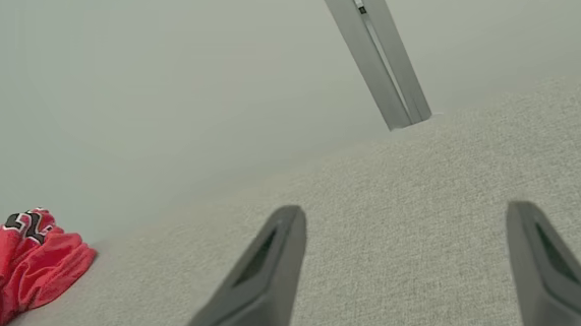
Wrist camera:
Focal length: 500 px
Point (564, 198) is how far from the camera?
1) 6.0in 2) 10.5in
2
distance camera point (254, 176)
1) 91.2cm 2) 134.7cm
1
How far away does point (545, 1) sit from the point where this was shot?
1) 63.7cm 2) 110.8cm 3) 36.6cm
1
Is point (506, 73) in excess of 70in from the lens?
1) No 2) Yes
1
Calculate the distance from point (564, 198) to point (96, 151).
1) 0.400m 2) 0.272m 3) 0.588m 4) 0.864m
4
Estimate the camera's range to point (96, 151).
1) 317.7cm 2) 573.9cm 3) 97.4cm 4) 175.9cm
3
